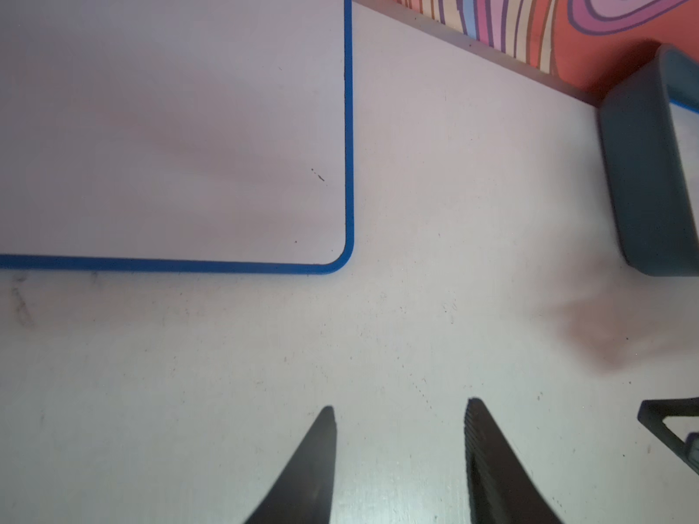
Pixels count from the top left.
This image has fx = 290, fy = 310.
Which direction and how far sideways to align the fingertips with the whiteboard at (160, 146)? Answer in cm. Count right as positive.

-12

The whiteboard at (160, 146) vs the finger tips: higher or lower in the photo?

higher

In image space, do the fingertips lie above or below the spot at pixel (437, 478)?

above

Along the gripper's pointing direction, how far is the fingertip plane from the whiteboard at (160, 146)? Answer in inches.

4

